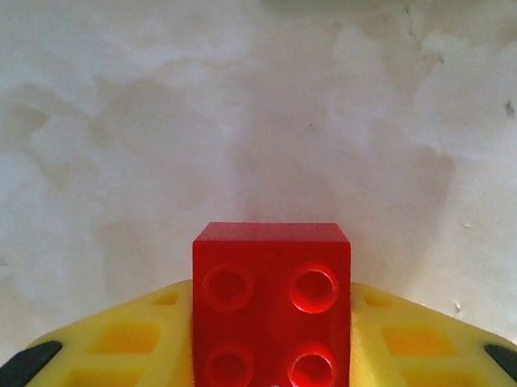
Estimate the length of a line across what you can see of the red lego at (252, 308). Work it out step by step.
Physical size ~ 3.1 cm
Opposite edges: (193, 308), (349, 310)
Size in the image = sqrt((349 - 193)**2 + (310 - 308)**2) = 156 px
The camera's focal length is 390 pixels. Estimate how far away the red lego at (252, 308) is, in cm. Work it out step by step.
Depth = focal length * physical size / size in the image = 390 * 3.1 / 156 = 7.8 cm
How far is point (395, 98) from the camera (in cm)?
9.7
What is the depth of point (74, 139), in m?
0.104
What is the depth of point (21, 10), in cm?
10.3
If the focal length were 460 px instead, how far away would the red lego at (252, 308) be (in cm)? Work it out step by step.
Depth = focal length * physical size / size in the image = 460 * 3.1 / 156 = 9.1 cm
